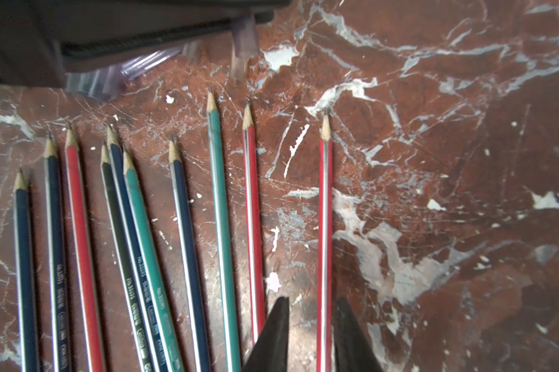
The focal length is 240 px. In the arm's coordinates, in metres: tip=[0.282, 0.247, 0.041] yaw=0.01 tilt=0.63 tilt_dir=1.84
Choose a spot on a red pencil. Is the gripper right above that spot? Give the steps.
Red pencil: at (324, 215)
Spot straight below the gripper: (322, 283)
Gap right in the image ≈ 0.001 m
Gap up in the image ≈ 0.033 m
Image right, in the arm's axes = (cos(yaw), sin(yaw)) = (cos(0.01), sin(0.01)) = (1.000, 0.010)
Image up, in the arm's axes = (-sin(yaw), cos(yaw)) = (-0.010, 1.000)
Move = gap right × image right + gap up × image up = 0.001 × (1.000, 0.010) + 0.033 × (-0.010, 1.000) = (0.001, 0.033) m
New position = tip + move = (0.282, 0.247) + (0.001, 0.033) = (0.283, 0.280) m
Distance to move = √(0.001² + 0.033²) = 0.033 m
Lined up (within 0.02 m)? 0.033 ≥ 0.02, so no
